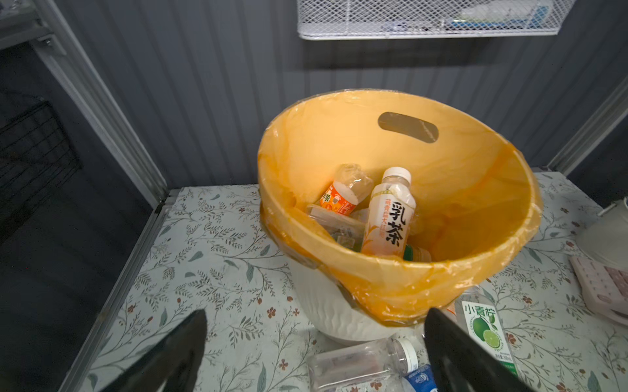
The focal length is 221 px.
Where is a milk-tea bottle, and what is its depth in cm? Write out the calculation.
Pixel: (390, 217)
Edge pixels: (368, 207), (412, 217)
Size in pixels = √((412 - 368)² + (217 - 207)²) = 45 px
Real size ≈ 6.0 cm
Distance from the camera = focal length · real size / size in pixels = 221 · 6.0 / 45 = 29.5 cm
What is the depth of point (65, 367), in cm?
38.5
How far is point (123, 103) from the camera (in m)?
0.480
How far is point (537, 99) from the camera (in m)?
0.540
